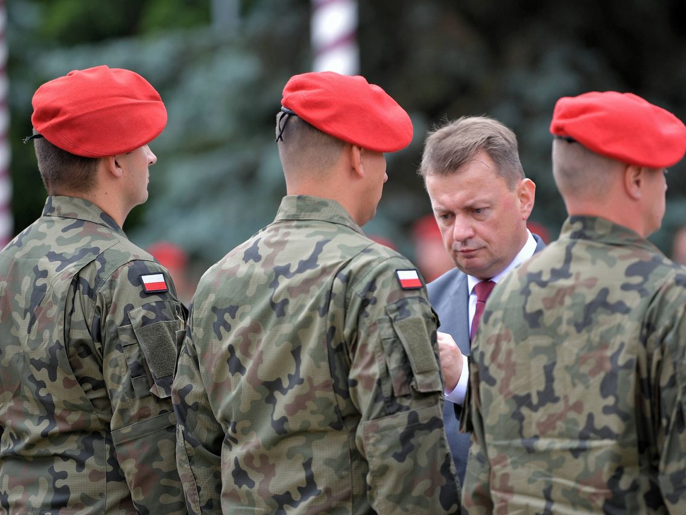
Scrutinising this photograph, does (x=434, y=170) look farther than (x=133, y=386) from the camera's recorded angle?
Yes

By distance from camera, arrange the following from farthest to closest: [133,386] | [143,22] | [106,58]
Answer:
[143,22], [106,58], [133,386]

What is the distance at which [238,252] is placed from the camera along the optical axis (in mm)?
6119

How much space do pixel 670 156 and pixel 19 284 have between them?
2.36m

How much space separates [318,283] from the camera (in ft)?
18.6

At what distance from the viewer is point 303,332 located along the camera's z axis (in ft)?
18.6

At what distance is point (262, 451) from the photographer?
5.77 m

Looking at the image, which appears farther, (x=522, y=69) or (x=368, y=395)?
(x=522, y=69)

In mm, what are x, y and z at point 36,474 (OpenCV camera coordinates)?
(-962, 680, 6504)

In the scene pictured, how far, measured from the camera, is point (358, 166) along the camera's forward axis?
6109 millimetres

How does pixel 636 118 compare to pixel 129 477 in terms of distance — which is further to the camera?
pixel 129 477

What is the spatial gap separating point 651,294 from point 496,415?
66 centimetres

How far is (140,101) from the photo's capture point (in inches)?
268

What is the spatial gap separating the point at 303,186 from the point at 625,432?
158 centimetres

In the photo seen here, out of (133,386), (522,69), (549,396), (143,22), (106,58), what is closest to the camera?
(549,396)

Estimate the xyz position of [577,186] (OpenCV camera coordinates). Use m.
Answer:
(0.60, -0.18, 5.33)

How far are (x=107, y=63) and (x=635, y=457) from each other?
1884cm

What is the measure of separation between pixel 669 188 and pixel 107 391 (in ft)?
47.7

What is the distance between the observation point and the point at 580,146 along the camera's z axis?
527cm

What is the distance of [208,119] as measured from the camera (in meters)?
22.2

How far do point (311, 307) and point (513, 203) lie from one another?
6.96 ft

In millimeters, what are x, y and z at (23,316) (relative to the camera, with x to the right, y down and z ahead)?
(-1007, 184, 6528)

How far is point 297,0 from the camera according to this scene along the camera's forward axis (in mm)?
21330
